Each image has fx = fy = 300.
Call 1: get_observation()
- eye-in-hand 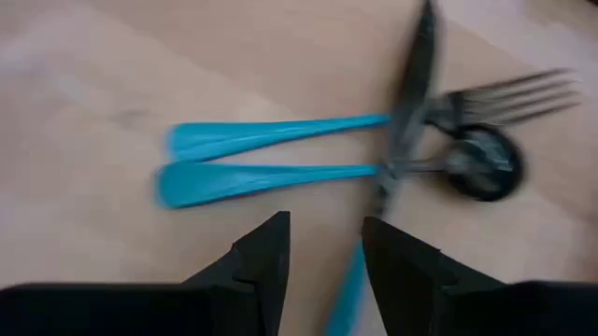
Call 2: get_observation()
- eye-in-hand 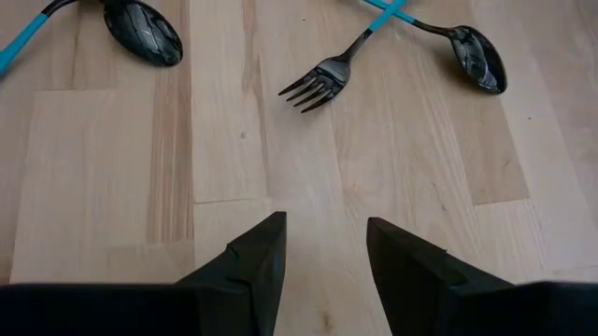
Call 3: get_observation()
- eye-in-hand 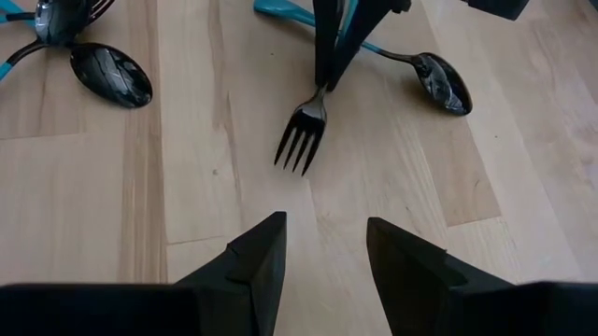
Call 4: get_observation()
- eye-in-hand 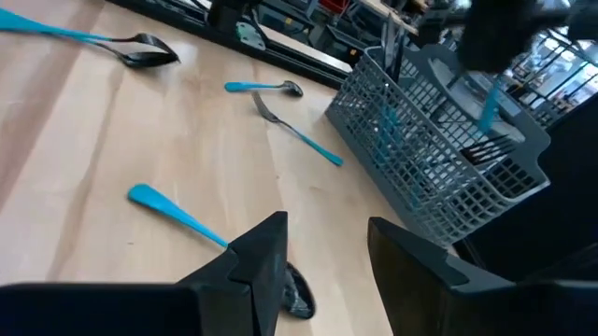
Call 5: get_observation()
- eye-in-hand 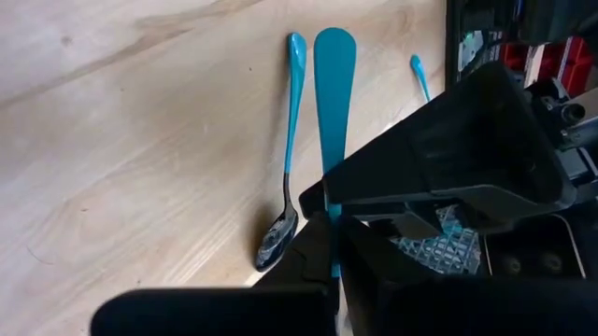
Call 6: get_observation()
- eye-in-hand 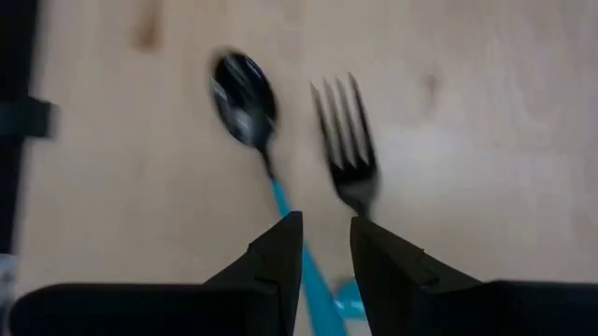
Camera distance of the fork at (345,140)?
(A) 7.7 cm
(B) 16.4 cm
B
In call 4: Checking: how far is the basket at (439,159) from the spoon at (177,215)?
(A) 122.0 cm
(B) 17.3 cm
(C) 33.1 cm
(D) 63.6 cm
C
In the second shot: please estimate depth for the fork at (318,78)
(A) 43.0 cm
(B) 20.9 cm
B
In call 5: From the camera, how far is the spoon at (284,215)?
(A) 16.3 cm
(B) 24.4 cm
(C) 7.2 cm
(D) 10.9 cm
B
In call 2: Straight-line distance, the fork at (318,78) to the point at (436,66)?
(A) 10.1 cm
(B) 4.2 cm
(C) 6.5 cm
A
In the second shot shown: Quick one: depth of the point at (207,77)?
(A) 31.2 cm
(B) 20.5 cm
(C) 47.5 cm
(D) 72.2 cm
B
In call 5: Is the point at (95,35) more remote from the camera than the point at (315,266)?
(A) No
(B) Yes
B
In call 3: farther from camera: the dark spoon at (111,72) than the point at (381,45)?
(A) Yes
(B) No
B
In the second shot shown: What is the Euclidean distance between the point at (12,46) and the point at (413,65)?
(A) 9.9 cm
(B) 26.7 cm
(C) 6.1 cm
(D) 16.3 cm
B
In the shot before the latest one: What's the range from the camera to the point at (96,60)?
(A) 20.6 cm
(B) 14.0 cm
B
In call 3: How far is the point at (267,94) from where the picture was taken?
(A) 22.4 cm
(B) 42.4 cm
A
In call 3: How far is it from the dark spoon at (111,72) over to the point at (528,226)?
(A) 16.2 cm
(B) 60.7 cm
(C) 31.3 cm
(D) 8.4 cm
C
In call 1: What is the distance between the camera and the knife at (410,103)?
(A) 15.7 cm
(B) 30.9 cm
A
